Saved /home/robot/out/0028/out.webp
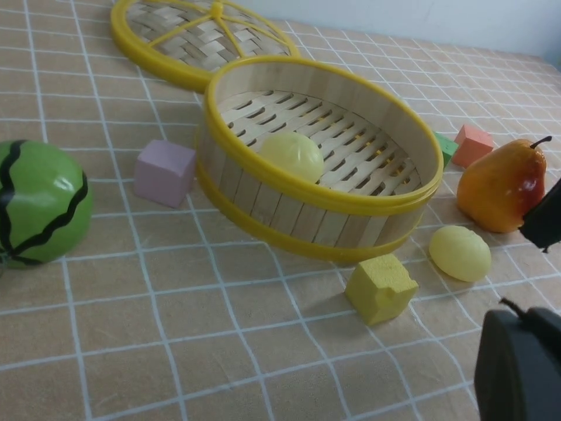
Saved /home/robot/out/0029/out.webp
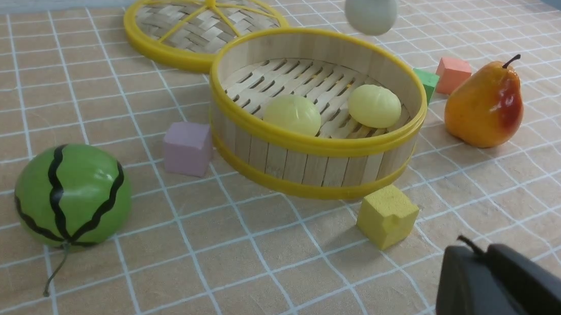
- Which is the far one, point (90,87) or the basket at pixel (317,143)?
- point (90,87)
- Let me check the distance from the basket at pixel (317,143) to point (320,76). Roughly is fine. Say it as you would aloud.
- one hundred eighty-six millimetres
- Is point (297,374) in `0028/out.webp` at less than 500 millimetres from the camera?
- yes
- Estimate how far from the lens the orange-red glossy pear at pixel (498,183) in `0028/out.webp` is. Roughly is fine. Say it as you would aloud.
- four hundred eighty-nine millimetres
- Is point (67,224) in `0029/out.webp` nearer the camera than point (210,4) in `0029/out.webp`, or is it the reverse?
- point (67,224) in `0029/out.webp`
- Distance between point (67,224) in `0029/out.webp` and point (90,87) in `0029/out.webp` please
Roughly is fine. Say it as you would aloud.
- two hundred fifty-seven millimetres
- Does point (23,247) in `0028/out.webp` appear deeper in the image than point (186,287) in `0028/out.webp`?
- no
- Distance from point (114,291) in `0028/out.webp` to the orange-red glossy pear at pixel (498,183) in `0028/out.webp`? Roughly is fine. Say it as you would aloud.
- three hundred fifty-one millimetres
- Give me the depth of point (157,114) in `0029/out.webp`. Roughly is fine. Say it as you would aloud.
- five hundred four millimetres
